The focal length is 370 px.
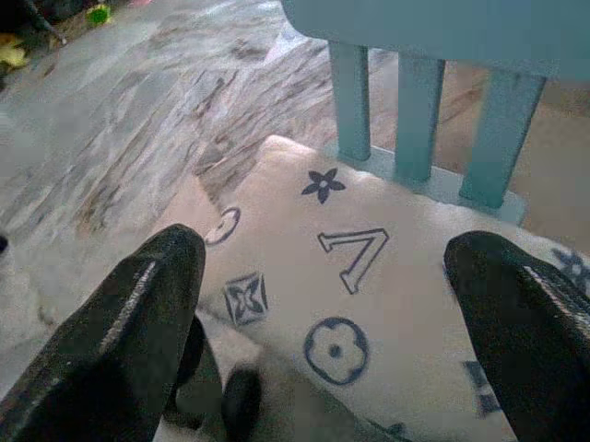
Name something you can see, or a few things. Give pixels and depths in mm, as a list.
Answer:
- pillow [369, 322]: 328 mm

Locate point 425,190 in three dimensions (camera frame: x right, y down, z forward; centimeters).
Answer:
(17.2, -3.4, 48.4)

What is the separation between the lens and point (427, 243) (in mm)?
349

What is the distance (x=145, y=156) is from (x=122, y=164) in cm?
8.1

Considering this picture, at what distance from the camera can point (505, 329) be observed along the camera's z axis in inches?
3.02

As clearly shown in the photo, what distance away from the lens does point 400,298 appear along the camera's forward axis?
330mm

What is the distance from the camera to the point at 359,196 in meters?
0.39

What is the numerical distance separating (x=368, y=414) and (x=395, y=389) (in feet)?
0.10

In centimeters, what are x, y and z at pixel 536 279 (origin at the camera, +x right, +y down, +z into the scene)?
(4.6, 1.2, 7.0)

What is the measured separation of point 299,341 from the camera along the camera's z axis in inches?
13.45

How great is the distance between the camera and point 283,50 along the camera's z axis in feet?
4.18

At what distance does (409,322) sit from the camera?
0.32 meters

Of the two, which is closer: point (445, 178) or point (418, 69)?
point (418, 69)

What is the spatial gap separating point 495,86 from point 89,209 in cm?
109.5

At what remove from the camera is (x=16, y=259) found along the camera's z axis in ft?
3.52

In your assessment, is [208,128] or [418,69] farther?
[208,128]

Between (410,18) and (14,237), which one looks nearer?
(410,18)

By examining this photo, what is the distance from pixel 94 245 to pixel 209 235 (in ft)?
2.37
